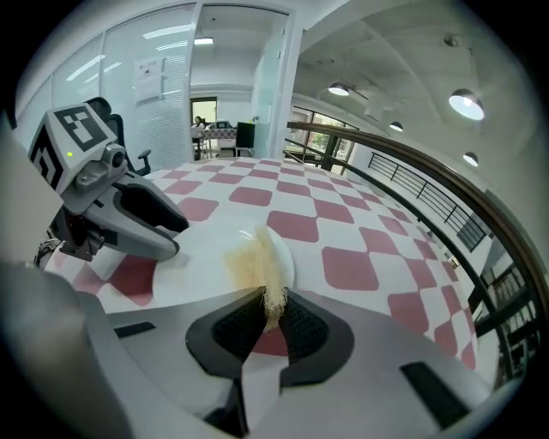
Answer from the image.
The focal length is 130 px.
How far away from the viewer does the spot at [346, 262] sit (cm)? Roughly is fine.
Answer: 16 centimetres.
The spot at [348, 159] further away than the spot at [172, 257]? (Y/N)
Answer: Y.
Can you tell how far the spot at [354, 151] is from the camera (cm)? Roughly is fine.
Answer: 516 centimetres.
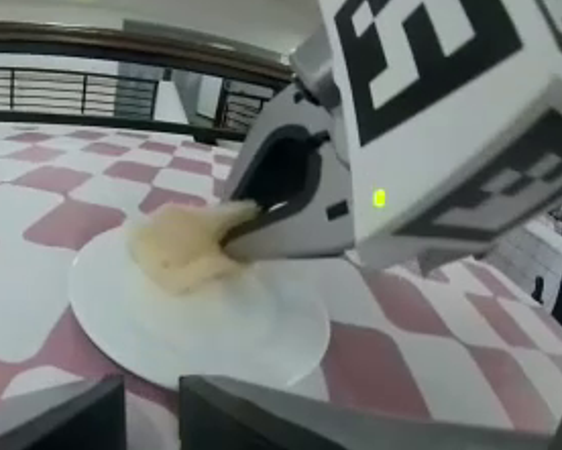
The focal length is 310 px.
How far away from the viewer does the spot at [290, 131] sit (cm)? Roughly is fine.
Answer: 17 centimetres.
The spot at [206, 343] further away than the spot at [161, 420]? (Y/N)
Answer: Y.
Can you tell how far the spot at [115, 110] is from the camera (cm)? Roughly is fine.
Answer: 563 centimetres.
